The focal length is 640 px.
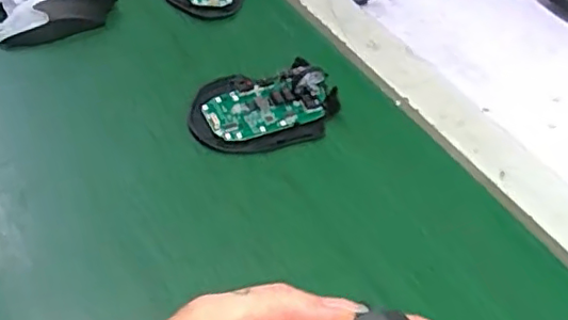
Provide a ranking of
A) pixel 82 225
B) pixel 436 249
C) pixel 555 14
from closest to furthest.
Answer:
1. pixel 82 225
2. pixel 436 249
3. pixel 555 14

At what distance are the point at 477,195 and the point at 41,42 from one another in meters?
0.352

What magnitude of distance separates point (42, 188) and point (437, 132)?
298 mm

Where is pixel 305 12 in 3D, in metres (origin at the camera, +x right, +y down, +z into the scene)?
(0.017, -0.134, 0.579)

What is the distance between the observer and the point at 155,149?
1.504ft

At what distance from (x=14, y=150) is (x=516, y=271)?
1.118ft

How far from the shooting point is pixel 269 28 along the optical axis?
1.803ft

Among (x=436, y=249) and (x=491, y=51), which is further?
(x=491, y=51)

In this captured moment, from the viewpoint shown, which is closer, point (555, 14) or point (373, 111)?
point (373, 111)

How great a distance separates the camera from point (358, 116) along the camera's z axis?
514 millimetres

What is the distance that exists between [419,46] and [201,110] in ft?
0.692

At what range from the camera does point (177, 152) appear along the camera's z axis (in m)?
0.461

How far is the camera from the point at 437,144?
20.35 inches

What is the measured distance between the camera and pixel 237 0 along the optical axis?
573 mm

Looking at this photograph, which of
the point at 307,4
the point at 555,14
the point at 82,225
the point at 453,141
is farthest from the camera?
the point at 555,14

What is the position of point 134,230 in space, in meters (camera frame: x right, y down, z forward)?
(-0.098, 0.046, 0.414)

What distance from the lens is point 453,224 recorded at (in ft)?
1.527

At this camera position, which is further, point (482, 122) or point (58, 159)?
point (482, 122)

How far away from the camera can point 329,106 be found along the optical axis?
50.9 centimetres

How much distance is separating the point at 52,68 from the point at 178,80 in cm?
10.0

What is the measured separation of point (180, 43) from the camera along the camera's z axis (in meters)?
0.534

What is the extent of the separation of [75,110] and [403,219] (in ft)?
0.800

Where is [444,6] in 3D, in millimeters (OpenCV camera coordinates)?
(148, -146, 627)
